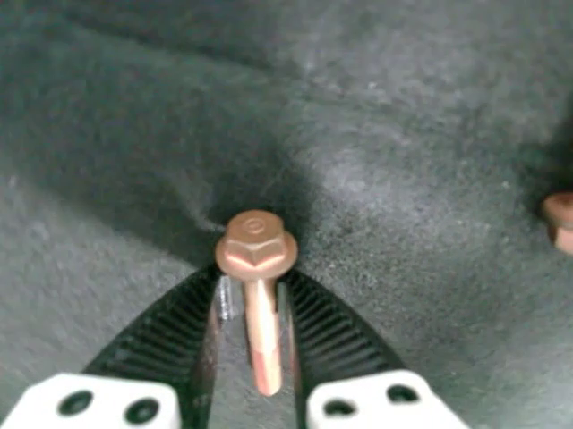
What's the distance from my viewpoint to the copper bolt at column 259, row 313? Round it. Answer: 12 cm
camera to the spot at column 73, row 90 distance pls
Round it. Answer: 10 cm
Depth comparison between the spot at column 362, row 283 and the spot at column 62, row 100: which is farther? Answer: the spot at column 362, row 283
Give me the depth of the spot at column 263, row 147. Round it. Answer: 10 cm
Looking at this photo, what's the depth of the spot at column 82, row 240? Round it. Answer: 13 cm
